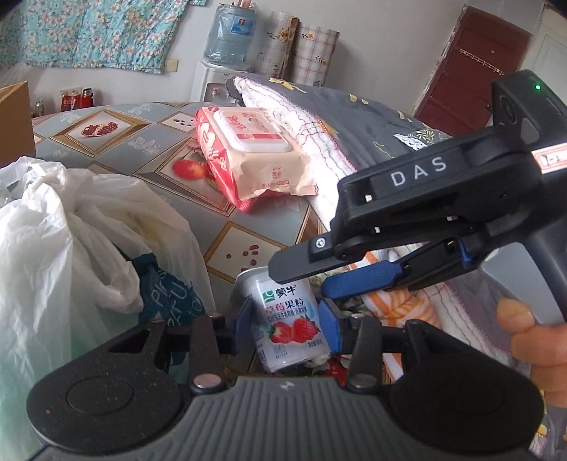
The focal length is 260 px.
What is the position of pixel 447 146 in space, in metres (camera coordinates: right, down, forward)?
(0.056, -0.033, 0.077)

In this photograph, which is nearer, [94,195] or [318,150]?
[94,195]

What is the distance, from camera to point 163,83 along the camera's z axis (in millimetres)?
1345

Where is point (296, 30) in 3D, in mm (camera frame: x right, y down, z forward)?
(57, -1320, 1276)

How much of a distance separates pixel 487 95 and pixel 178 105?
8.256 feet

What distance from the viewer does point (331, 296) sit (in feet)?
0.634

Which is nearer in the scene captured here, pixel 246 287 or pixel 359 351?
pixel 359 351

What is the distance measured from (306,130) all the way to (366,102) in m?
0.399

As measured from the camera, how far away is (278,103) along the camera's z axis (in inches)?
14.65

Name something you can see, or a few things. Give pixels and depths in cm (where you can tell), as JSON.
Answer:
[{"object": "white strawberry yogurt cup", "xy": [289, 319], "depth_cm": 15.9}, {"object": "knotted white plastic bag", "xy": [53, 231]}, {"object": "patterned tablecloth", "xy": [106, 142], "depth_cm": 30.5}]

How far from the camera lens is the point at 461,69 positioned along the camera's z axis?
66.13 inches

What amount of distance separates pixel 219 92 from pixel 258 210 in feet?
4.532

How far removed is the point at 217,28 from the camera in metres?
1.072

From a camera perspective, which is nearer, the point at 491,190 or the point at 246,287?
the point at 491,190

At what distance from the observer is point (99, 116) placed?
0.349m

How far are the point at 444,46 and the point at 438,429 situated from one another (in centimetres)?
294.0

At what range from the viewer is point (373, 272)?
0.606ft

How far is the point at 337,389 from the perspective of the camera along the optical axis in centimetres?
5.7
